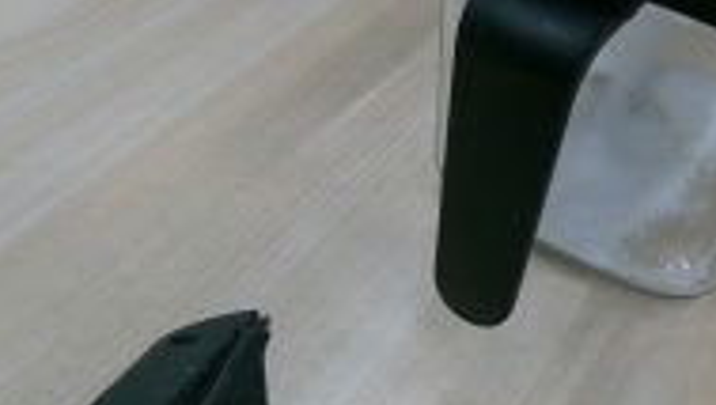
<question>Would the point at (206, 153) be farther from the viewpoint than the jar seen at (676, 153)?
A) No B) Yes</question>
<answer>B) Yes</answer>
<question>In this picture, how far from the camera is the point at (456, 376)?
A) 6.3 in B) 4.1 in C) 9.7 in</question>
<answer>A) 6.3 in</answer>
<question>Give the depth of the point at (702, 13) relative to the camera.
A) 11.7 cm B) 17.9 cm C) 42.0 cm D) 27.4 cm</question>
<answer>A) 11.7 cm</answer>
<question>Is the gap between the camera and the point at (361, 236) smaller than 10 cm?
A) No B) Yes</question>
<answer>A) No</answer>
